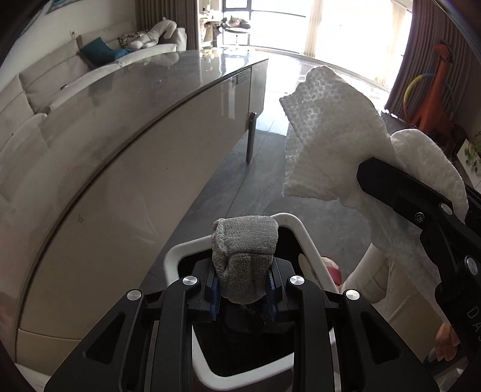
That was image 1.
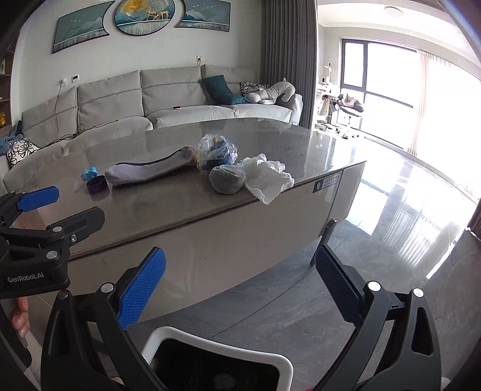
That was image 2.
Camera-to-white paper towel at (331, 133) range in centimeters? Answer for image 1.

8.0cm

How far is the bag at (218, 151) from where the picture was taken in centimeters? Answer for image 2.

29.6cm

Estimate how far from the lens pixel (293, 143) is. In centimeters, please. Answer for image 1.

10.2cm

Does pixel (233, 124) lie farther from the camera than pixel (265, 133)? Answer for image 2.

Yes

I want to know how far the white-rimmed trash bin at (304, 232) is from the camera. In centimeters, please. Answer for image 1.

25.3cm

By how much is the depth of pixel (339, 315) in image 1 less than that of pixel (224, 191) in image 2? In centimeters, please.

21.4cm

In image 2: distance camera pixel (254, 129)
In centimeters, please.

68.7cm

